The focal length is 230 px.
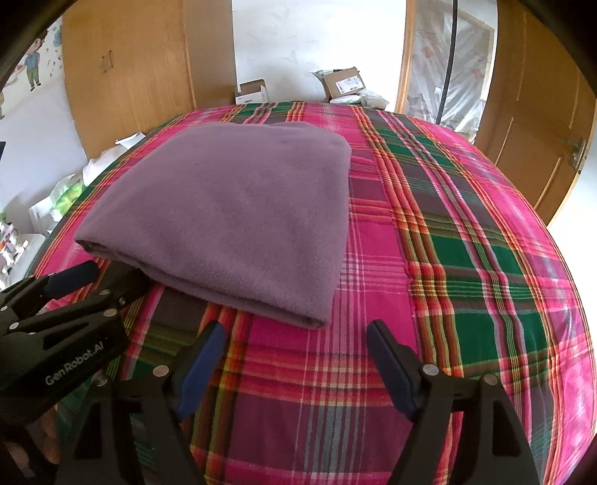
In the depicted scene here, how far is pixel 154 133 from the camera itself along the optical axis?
380mm

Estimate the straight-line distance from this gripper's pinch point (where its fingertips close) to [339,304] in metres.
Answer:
0.027

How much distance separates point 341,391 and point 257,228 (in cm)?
10.3

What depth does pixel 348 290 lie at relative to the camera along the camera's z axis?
0.139 m

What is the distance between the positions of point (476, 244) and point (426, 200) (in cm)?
6.9

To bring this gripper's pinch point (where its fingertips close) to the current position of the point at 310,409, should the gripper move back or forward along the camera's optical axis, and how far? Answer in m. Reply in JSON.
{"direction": "back", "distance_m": 0.033}

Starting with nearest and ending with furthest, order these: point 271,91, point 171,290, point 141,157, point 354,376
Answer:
point 354,376 < point 171,290 < point 141,157 < point 271,91

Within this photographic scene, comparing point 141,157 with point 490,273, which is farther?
point 141,157

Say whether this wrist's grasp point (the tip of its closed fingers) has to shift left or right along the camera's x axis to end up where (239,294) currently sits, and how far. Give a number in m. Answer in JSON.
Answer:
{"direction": "left", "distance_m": 0.030}

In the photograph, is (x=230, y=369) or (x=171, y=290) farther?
(x=171, y=290)

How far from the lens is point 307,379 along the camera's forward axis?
10.7 cm

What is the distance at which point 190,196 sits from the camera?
0.477 ft

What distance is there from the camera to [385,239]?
0.547 ft

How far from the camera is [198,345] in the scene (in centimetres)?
8.6

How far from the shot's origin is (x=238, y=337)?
0.121 meters

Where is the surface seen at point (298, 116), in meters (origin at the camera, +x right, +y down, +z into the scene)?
(0.004, -0.266, 0.362)

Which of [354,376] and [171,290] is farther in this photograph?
[171,290]

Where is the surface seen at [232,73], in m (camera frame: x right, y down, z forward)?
(-0.365, -1.070, 0.942)

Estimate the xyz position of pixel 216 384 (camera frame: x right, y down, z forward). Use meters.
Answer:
(-0.042, 0.064, 0.103)

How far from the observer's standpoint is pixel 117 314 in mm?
91

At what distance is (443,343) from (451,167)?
0.919 ft

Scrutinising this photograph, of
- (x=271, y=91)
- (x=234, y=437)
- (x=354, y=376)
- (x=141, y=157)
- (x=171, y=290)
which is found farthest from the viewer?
(x=271, y=91)

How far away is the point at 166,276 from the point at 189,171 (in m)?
0.089

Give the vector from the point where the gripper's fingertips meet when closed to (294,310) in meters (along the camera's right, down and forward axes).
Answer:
(-0.002, -0.013, -0.020)

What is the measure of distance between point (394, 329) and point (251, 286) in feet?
0.278

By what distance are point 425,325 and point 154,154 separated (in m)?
0.280

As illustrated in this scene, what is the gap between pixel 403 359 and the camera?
78mm
